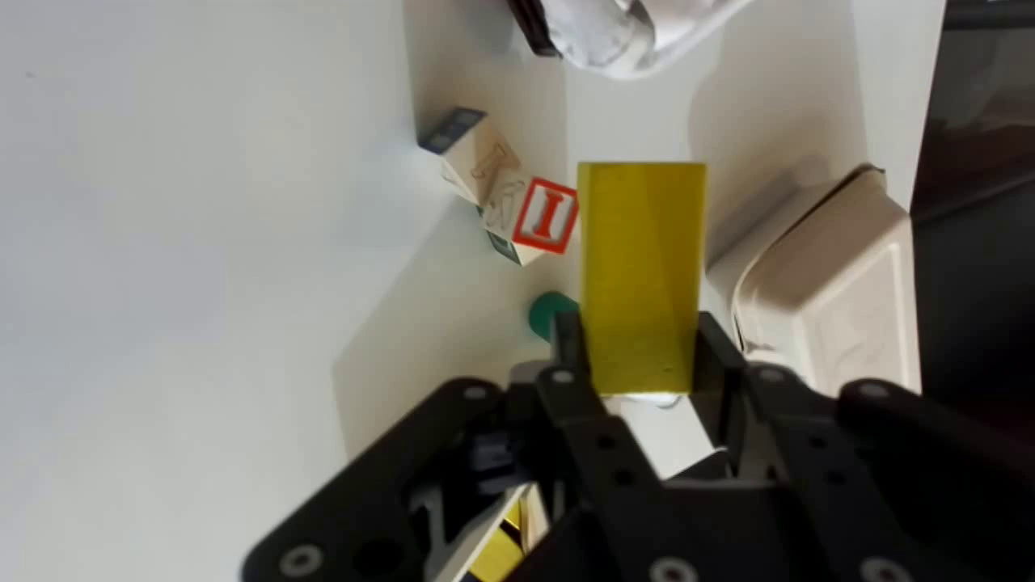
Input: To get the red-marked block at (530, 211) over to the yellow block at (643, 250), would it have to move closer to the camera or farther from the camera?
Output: Closer
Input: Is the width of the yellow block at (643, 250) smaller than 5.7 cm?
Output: Yes
